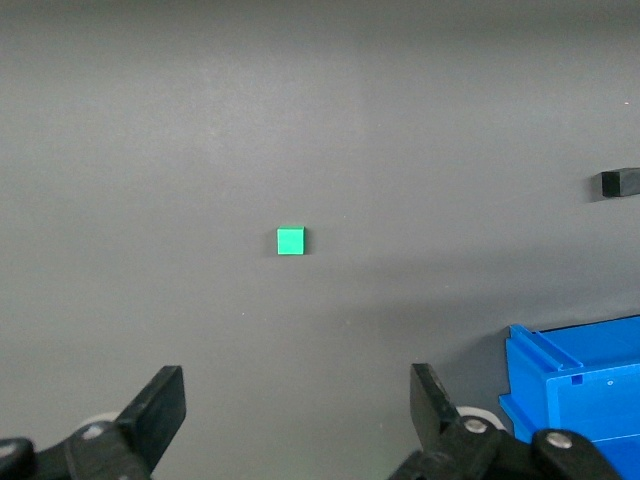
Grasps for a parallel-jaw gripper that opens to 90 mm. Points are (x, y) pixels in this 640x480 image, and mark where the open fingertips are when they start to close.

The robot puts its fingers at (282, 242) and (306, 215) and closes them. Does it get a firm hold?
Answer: No

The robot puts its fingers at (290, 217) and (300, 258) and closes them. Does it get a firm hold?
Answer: Yes

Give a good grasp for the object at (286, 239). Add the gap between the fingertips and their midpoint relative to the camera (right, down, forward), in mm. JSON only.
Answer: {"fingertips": [[272, 238], [311, 238]], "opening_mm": 56, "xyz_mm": [-45, -9, 556]}

